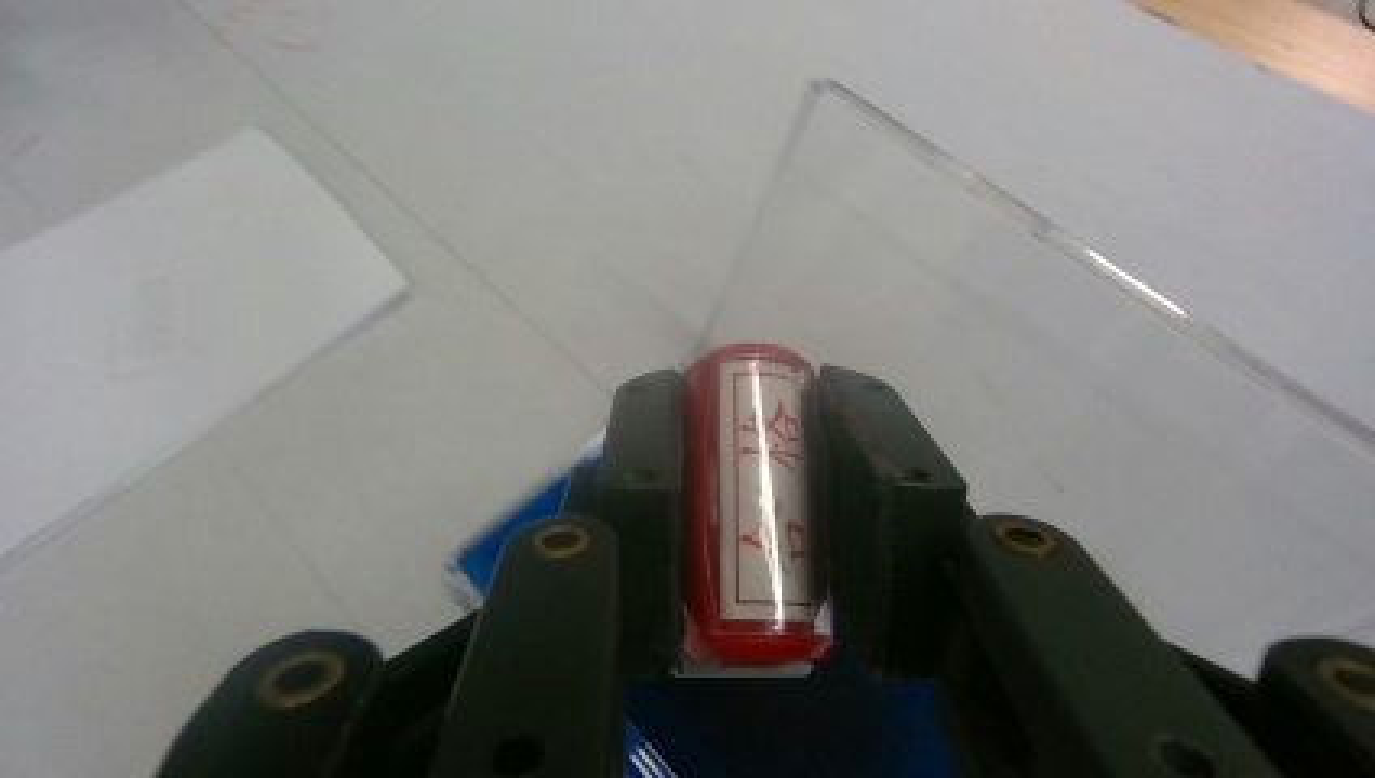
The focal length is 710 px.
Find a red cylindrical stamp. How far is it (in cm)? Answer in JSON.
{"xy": [750, 523], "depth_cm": 8.5}
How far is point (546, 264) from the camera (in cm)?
23.7
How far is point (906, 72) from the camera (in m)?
0.290
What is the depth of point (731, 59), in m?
0.291
